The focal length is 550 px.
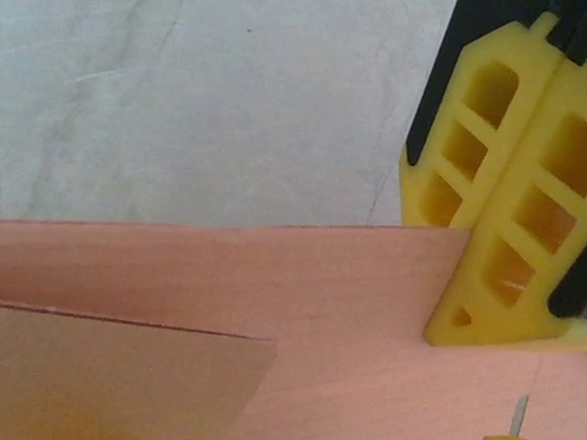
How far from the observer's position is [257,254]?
79mm

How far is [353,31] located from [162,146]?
11.3 centimetres

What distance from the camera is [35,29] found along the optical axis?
0.178 m

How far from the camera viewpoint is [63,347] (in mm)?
69

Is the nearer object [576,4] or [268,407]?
[576,4]

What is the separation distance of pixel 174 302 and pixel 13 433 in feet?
0.086

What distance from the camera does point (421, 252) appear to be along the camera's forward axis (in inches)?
3.74

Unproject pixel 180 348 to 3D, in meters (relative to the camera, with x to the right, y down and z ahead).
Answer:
(-0.016, 0.019, 0.078)

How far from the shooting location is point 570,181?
8.3cm

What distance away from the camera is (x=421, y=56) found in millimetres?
266

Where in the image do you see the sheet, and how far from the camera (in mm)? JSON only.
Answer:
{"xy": [345, 341], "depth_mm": 100}

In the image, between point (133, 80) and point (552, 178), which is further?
point (133, 80)

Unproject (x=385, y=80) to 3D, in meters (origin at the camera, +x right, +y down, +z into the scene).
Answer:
(0.041, -0.062, 0.248)

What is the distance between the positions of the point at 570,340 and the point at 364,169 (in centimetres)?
14.6

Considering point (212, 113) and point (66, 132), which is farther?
point (212, 113)

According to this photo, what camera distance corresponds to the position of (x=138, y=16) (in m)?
0.198

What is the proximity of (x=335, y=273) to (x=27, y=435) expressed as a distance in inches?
1.92

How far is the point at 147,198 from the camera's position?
0.175m
